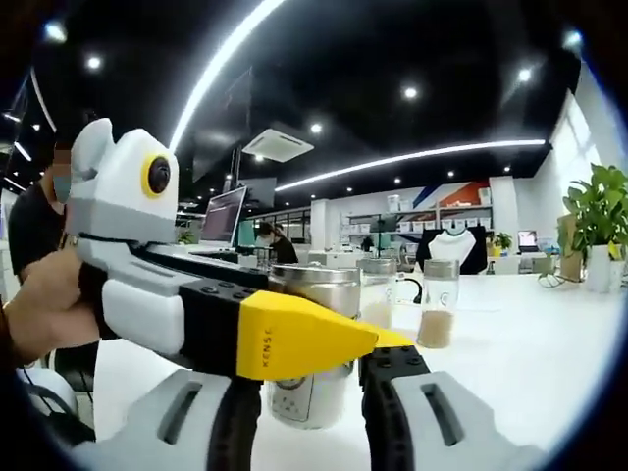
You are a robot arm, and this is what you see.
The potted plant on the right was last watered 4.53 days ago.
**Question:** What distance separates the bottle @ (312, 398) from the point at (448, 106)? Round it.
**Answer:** Roughly 3.6 m in a straight line.

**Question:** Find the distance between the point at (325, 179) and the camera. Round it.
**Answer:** 5.4 m.

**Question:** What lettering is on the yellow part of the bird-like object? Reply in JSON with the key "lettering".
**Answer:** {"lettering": "KENSC"}

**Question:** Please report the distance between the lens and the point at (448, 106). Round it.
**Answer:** Its depth is about 2.1 m.

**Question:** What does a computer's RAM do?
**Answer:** RAM temporarily holds the data and programs that a computer is currently using.

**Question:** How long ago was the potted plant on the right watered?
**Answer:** 4.53 days ago

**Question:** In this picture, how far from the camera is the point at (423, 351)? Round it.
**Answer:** Its depth is about 0.2 m.

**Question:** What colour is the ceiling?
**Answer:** The ceiling is black.

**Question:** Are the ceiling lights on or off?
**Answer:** Switched on

